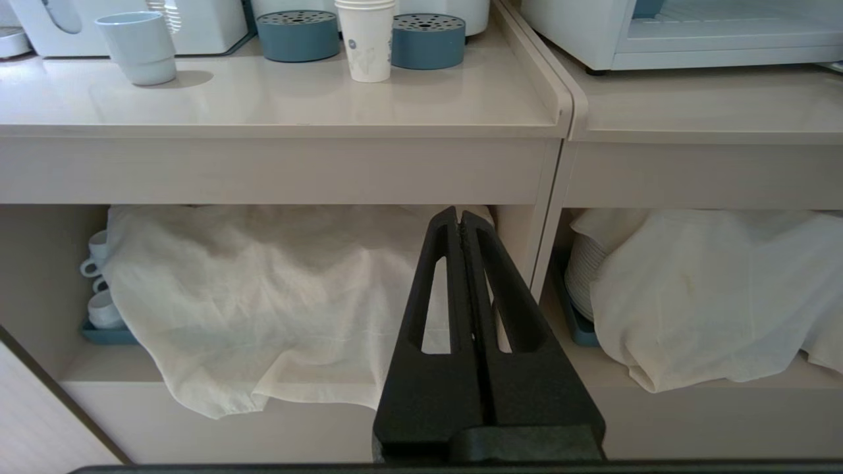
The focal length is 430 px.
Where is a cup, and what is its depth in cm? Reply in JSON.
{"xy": [139, 40], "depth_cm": 51.6}
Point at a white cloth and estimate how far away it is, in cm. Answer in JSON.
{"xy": [261, 288], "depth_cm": 74.5}
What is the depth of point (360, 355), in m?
0.76
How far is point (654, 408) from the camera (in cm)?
81.1
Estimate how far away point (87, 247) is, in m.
0.84
